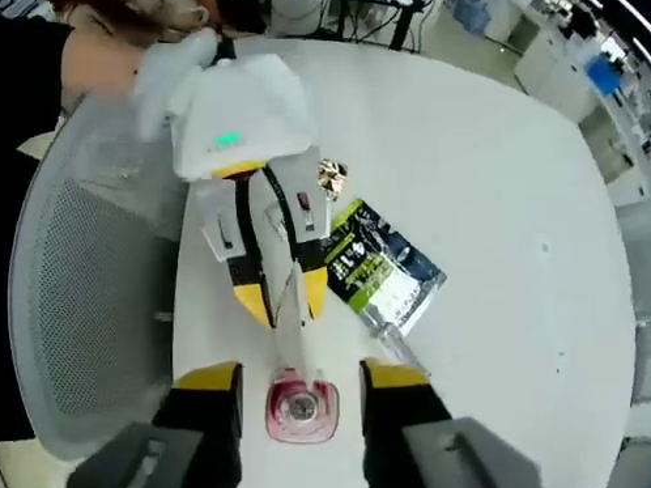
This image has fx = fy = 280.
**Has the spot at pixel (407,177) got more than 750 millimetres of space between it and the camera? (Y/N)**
N

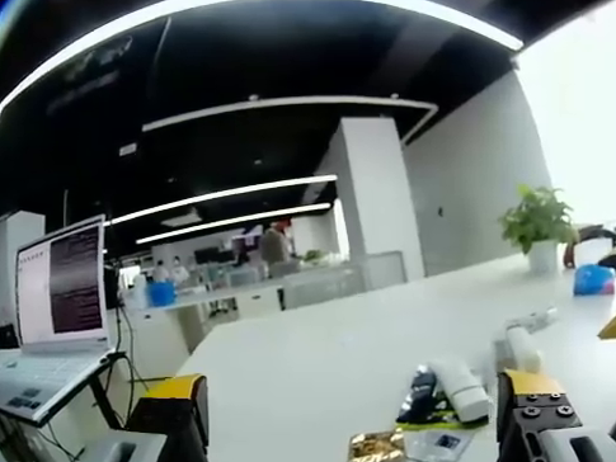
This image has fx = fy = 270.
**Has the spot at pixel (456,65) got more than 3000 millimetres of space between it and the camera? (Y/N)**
N

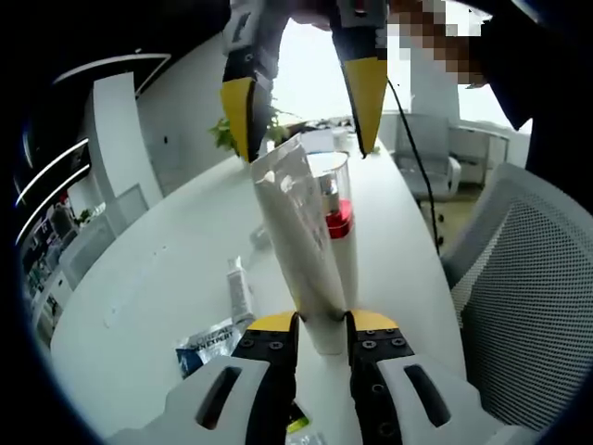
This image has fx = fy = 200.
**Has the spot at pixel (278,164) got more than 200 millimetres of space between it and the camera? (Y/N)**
N

